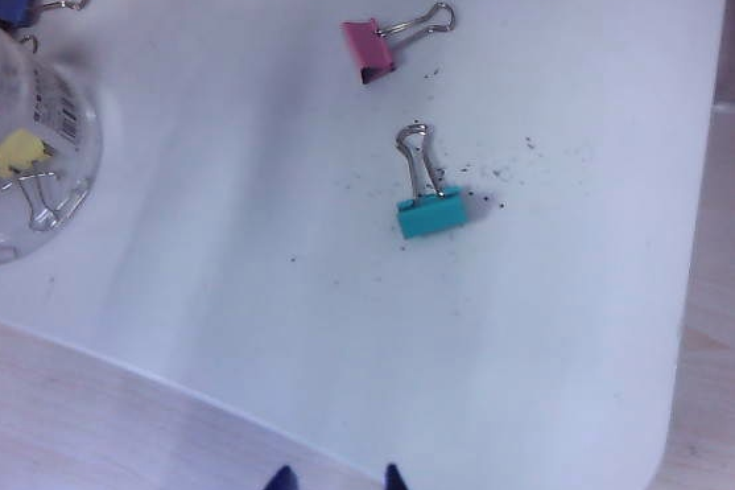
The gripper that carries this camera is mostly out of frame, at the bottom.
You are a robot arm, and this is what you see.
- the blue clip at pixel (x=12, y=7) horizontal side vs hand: left
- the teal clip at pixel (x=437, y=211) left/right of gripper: right
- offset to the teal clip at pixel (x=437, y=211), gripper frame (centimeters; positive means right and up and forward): (2, -3, 14)
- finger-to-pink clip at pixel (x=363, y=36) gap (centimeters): 21
